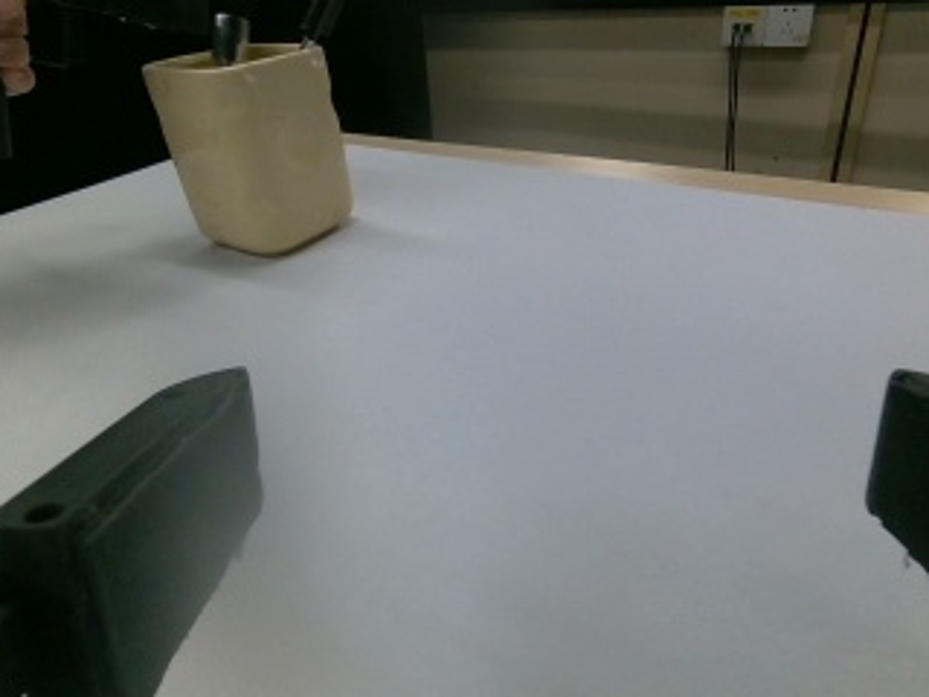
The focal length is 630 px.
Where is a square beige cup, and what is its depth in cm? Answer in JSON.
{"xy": [245, 111], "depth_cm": 33.5}
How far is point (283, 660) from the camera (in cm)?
16.4
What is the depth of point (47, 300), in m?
0.360
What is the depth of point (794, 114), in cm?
132.7
